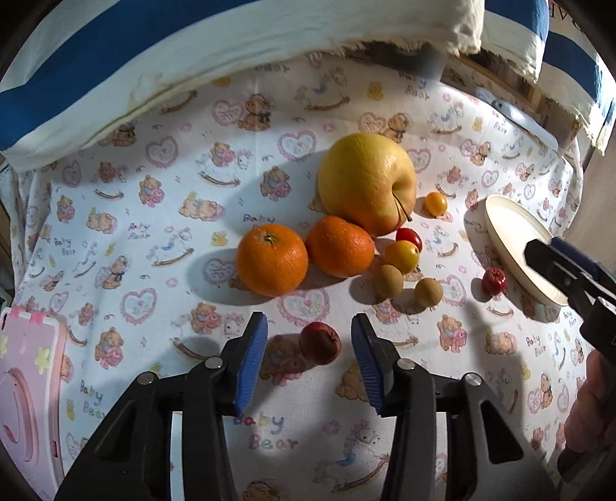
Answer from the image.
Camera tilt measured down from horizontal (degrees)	49
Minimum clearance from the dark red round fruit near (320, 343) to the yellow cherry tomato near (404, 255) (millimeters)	72
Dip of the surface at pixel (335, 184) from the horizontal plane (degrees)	76
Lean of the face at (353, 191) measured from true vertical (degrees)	20
